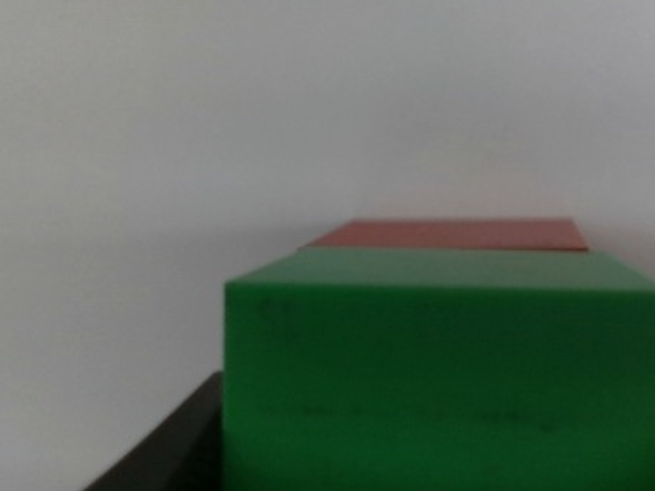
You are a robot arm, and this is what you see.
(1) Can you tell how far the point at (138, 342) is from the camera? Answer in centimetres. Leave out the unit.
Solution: 20.1
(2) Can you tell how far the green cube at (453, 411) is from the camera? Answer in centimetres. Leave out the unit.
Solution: 9.0
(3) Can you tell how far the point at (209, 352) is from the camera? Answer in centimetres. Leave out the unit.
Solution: 19.9
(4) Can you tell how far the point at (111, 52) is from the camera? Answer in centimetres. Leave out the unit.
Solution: 19.3
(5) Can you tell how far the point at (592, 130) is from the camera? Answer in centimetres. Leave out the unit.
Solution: 17.8
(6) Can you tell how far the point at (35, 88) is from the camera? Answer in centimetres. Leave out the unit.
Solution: 19.7
